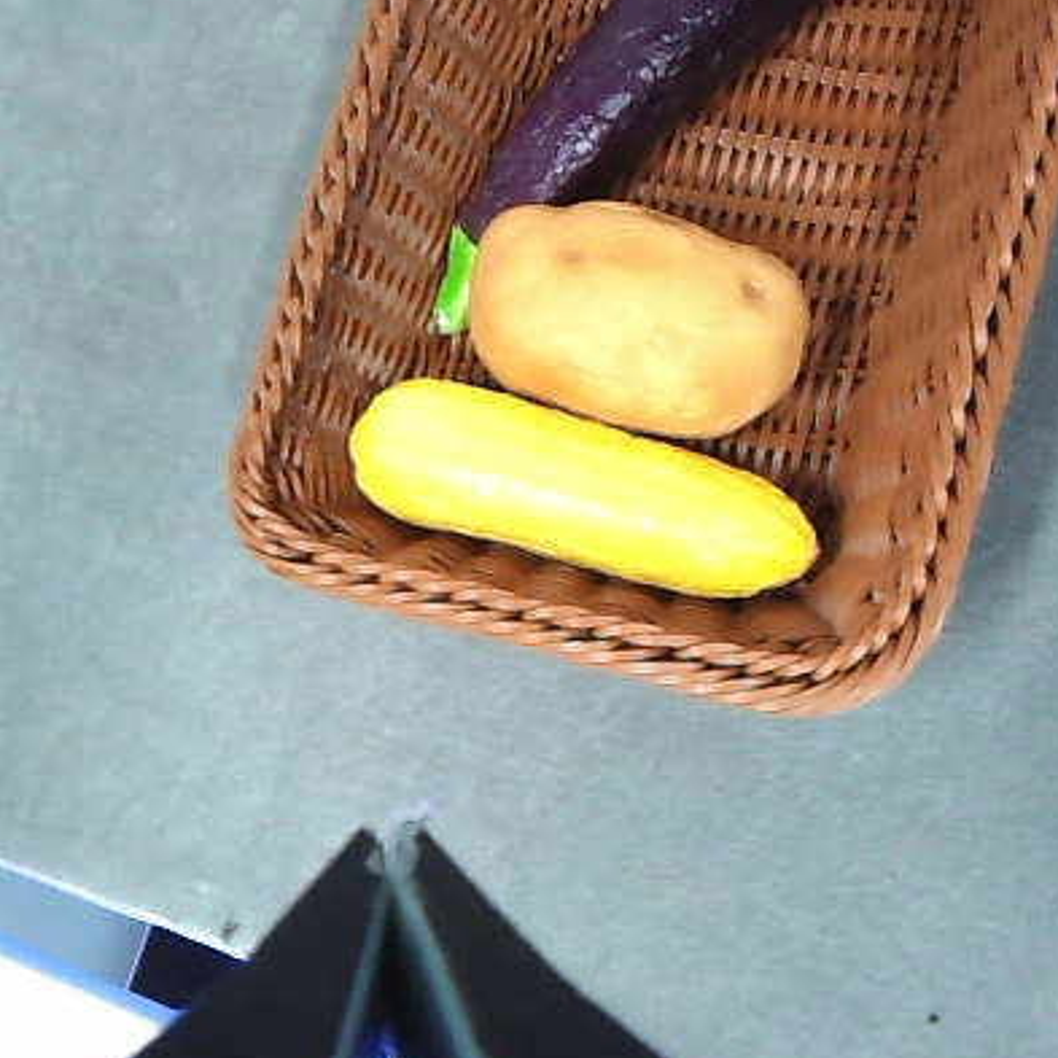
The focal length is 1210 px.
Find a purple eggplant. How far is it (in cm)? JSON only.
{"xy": [642, 90], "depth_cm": 34.4}
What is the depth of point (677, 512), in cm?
31.8
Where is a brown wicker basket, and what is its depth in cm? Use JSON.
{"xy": [922, 410], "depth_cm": 30.3}
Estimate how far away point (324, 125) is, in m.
0.423
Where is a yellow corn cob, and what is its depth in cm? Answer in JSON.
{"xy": [580, 491], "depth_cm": 32.4}
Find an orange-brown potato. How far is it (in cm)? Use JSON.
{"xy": [636, 319], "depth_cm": 30.9}
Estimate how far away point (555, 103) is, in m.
0.350
